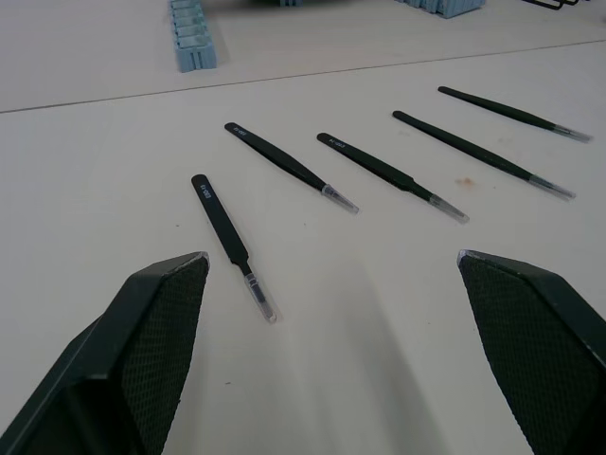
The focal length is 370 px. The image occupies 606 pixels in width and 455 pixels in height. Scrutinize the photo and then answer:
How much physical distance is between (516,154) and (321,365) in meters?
0.172

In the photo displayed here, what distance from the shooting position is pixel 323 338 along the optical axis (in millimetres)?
135

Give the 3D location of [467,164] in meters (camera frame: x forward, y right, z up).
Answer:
(0.209, 0.093, 0.035)

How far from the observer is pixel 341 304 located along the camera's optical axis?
14.5 centimetres

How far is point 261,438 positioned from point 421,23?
1.264ft

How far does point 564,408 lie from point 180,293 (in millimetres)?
76

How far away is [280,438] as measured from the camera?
0.112 m

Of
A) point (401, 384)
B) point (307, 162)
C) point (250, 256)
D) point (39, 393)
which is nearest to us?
point (39, 393)

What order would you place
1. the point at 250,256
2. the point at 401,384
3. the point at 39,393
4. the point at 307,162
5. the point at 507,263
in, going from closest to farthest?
the point at 39,393, the point at 507,263, the point at 401,384, the point at 250,256, the point at 307,162

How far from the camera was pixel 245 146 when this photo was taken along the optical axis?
0.733 feet

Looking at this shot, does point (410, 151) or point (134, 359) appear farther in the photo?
point (410, 151)

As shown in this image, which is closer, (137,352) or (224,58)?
(137,352)

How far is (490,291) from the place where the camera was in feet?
0.287

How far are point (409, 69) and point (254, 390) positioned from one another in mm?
266

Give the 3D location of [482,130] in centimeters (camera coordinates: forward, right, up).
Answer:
(23.3, 11.3, 6.1)

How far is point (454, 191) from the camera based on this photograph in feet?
0.630

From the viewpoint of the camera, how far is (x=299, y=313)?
143 mm

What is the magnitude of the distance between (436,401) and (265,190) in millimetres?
124

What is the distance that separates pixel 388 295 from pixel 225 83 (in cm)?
21.2

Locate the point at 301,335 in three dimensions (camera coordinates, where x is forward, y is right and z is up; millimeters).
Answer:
(136, 0, -39)

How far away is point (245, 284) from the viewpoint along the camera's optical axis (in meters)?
0.152

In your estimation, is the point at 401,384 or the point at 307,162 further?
the point at 307,162

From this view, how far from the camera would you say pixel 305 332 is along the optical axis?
0.137 meters
